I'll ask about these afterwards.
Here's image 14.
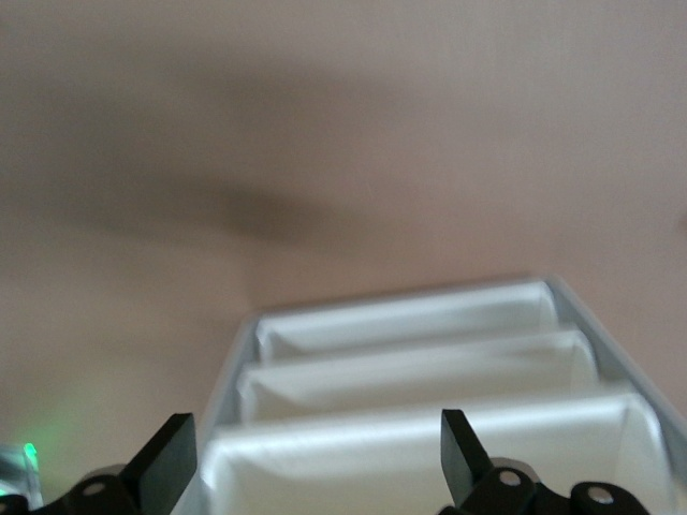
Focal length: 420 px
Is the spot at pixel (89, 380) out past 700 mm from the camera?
no
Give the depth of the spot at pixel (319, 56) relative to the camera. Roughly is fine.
288 mm
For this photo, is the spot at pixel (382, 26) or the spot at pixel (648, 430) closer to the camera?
the spot at pixel (648, 430)
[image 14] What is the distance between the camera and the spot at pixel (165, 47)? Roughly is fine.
287 mm
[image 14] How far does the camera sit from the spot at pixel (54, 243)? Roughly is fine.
364 mm
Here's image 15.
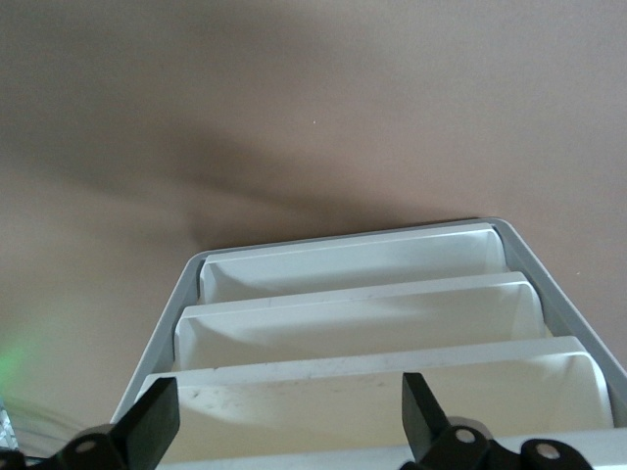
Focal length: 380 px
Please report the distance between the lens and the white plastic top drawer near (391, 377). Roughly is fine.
206 mm
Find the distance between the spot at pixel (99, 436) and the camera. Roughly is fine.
108 mm
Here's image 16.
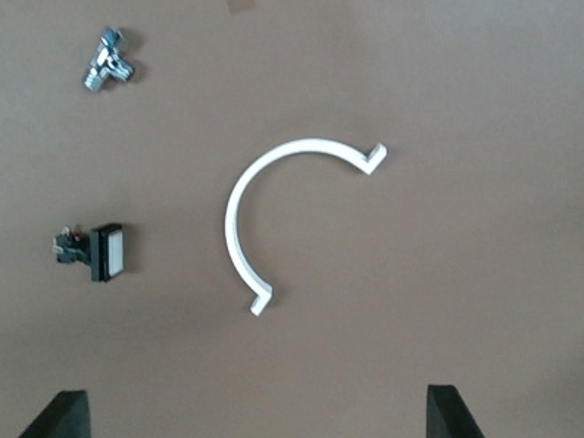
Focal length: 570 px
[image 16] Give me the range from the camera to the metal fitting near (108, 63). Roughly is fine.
500 mm
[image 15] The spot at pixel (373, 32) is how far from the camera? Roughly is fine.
251 mm
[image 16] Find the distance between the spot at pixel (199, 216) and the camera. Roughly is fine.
546 mm
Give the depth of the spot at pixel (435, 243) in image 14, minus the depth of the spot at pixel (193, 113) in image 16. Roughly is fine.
-169 mm
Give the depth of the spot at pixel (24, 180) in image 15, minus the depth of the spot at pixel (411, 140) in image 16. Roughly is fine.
-208 mm
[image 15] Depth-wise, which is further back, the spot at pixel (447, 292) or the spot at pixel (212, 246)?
the spot at pixel (212, 246)
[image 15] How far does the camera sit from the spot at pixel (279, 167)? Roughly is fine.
308 mm
